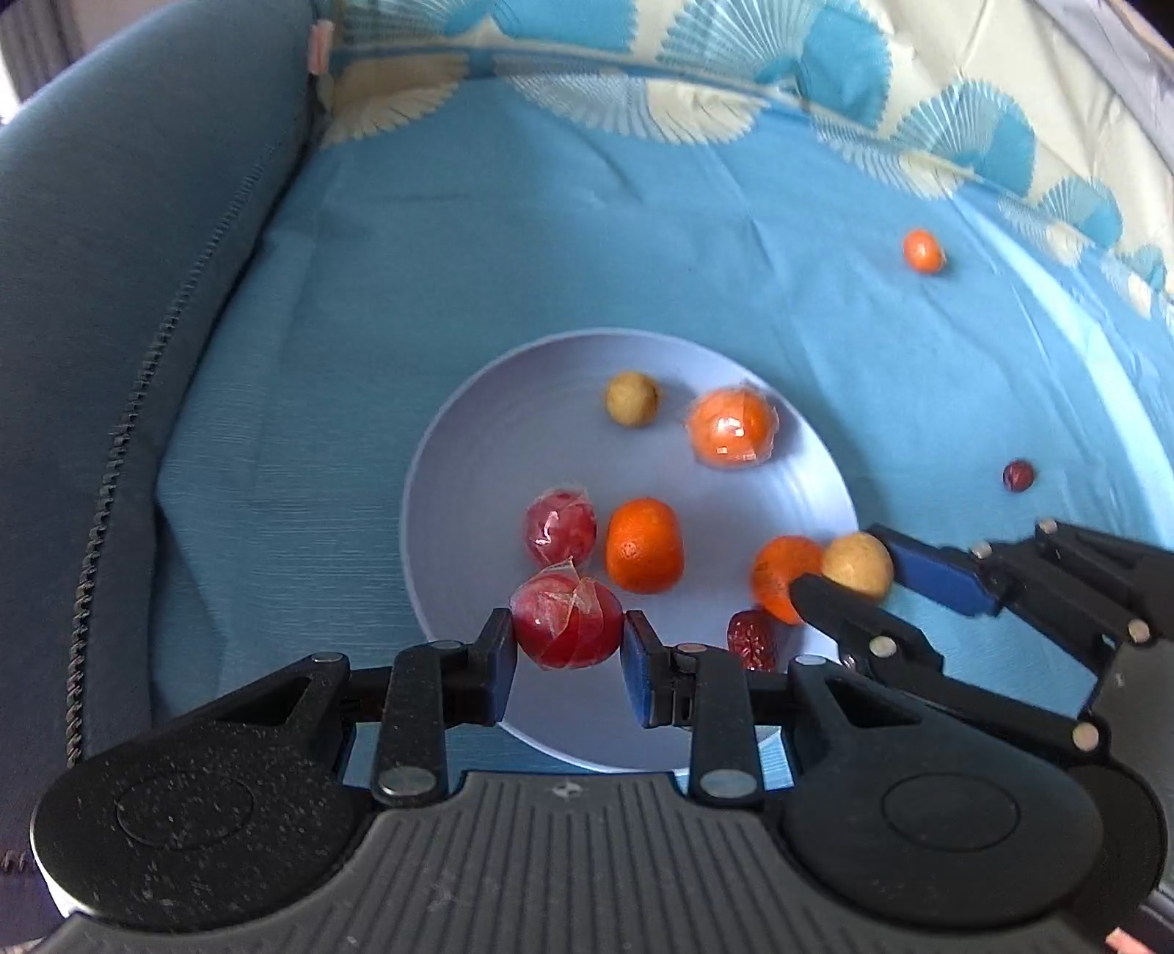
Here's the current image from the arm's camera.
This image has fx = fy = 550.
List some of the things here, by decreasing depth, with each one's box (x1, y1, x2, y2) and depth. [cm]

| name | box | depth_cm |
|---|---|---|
| small orange fruit | [903, 229, 946, 274] | 35.2 |
| small dark red berry | [1002, 459, 1036, 493] | 27.4 |
| lavender plate | [401, 329, 857, 771] | 24.3 |
| plastic-wrapped orange fruit | [686, 386, 779, 468] | 23.0 |
| orange fruit | [751, 536, 823, 625] | 21.0 |
| orange fruit | [605, 498, 685, 594] | 20.2 |

